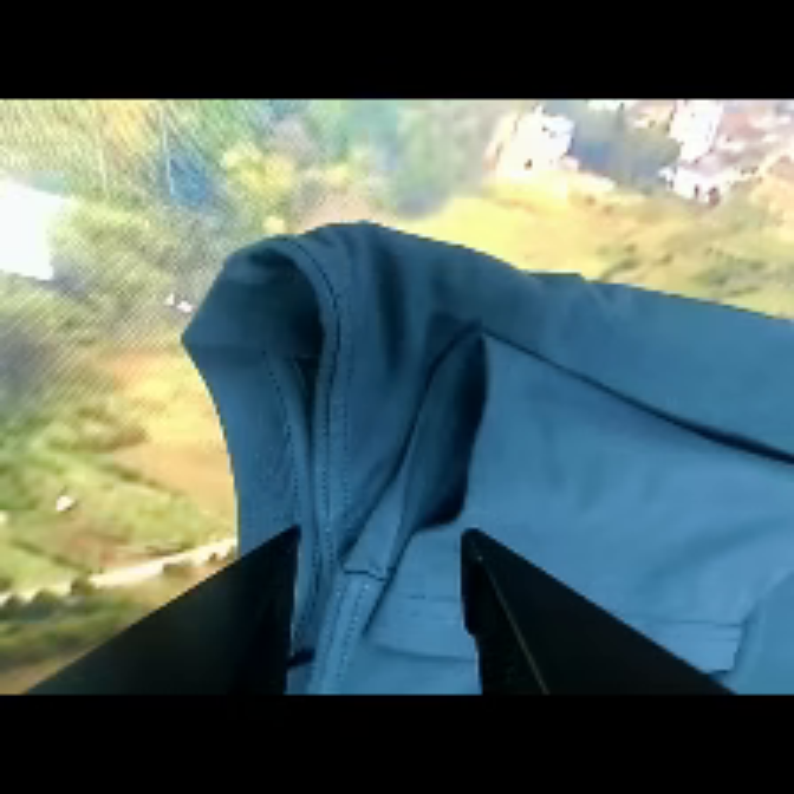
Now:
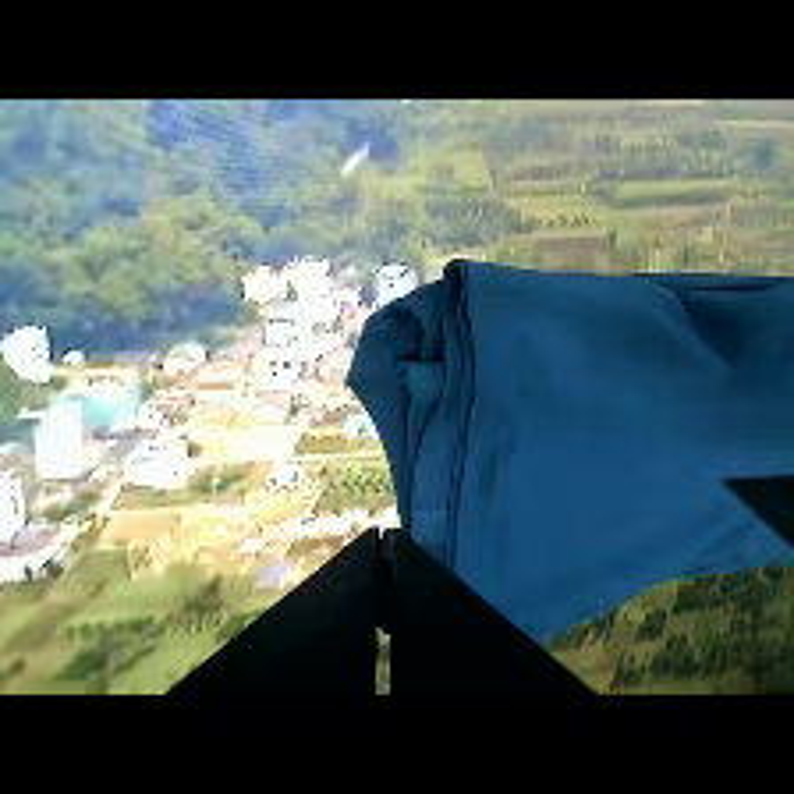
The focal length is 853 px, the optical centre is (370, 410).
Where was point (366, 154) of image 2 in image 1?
out of view
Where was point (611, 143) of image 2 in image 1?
out of view
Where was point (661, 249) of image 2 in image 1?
out of view
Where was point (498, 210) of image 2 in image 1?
out of view
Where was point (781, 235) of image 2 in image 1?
out of view
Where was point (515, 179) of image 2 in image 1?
out of view
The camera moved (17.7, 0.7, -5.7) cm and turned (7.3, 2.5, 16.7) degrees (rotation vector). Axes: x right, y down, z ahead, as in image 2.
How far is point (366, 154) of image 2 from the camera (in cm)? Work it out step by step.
In image 1: out of view, so can't triangulate
Depth ≈ 39.6 cm
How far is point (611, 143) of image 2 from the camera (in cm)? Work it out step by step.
In image 1: out of view, so can't triangulate
Depth ≈ 44.5 cm
